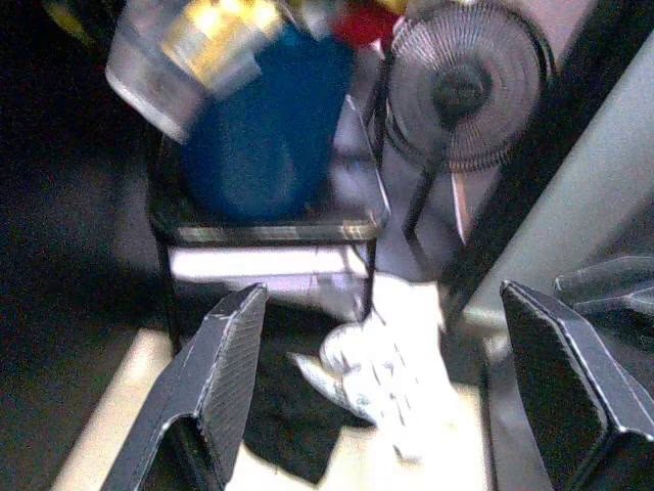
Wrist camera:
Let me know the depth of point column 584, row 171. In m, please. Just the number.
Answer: 0.774
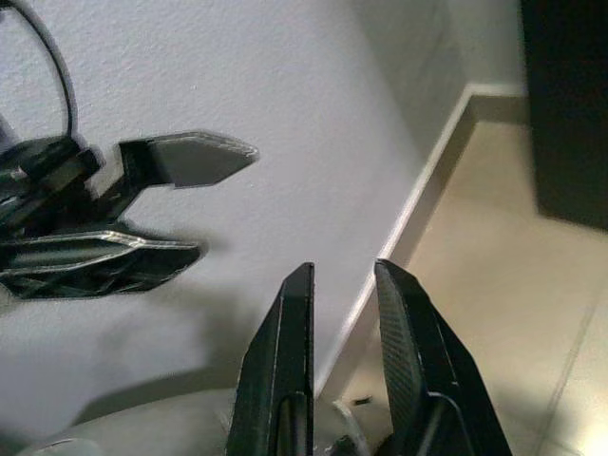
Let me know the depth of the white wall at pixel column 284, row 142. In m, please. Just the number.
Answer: 0.538
